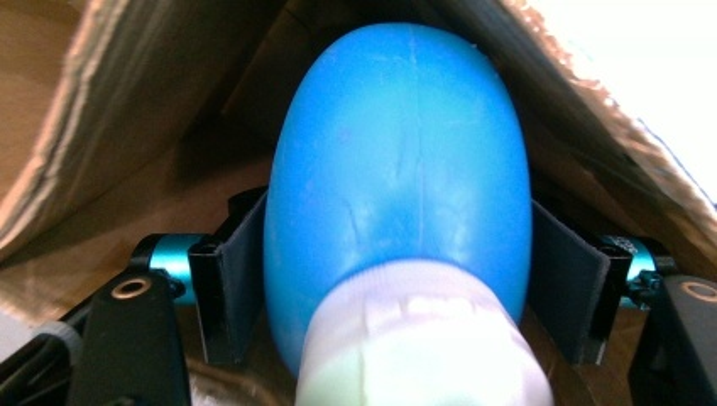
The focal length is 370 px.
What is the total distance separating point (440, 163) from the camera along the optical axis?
0.224 feet

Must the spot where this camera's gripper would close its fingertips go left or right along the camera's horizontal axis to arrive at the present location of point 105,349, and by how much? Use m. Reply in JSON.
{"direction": "left", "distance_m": 0.047}

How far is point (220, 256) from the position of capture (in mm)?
72

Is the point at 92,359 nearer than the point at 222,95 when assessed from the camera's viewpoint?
Yes

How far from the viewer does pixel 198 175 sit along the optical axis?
0.513 ft

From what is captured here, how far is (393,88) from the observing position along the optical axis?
7.2 cm

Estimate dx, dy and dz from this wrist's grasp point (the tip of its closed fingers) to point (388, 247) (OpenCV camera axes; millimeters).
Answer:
(-5, 2, -47)

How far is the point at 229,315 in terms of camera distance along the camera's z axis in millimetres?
76

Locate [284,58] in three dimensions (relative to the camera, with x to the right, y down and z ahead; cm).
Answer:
(-4.0, -8.0, 20.4)

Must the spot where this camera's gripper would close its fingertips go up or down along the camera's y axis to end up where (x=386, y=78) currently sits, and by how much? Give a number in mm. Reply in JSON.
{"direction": "up", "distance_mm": 31}

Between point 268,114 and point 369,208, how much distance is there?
0.548 feet

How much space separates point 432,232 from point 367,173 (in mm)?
16

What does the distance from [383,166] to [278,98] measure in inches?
6.40

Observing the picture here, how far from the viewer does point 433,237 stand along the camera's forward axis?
66 mm

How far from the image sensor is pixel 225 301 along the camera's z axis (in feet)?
0.246

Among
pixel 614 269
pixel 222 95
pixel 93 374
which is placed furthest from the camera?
pixel 222 95

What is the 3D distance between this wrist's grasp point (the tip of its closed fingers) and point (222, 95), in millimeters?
128

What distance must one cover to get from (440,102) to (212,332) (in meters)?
0.066

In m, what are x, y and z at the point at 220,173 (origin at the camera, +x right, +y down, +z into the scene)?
(-0.063, -0.013, 0.168)

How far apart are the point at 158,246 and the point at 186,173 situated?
3.27 inches

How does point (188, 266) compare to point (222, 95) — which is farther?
point (222, 95)

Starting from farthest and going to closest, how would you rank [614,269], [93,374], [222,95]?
1. [222,95]
2. [614,269]
3. [93,374]

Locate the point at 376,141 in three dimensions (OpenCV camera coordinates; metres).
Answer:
(0.004, -0.011, 0.069)

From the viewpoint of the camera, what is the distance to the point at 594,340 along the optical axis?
7.7 cm

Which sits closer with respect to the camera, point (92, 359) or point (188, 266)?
point (92, 359)

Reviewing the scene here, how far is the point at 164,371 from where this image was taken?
0.166 feet
